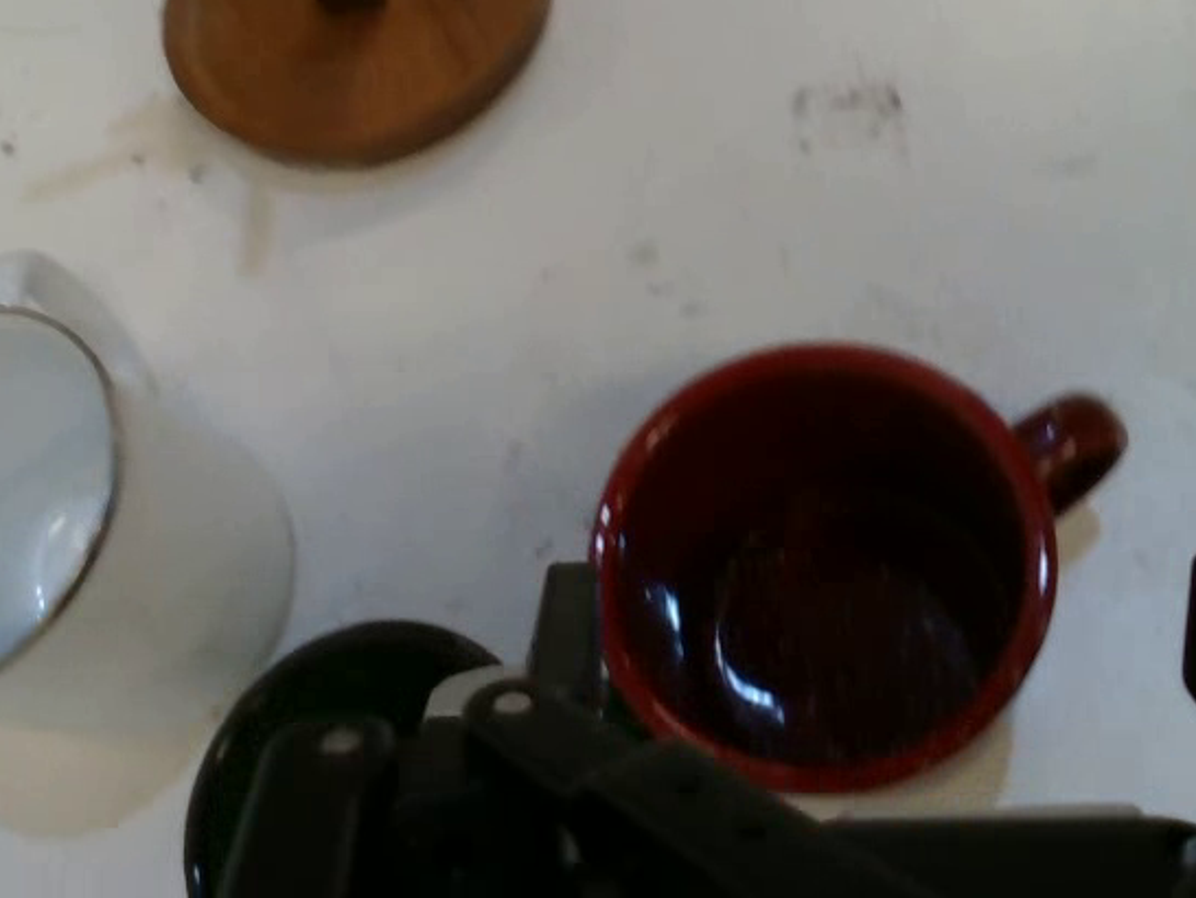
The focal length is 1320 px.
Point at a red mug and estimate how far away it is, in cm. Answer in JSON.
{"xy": [826, 546], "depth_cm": 36.6}
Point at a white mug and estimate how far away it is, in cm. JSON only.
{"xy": [121, 542], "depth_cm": 32.4}
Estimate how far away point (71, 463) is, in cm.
41.8
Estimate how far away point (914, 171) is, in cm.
40.4
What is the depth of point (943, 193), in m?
0.40
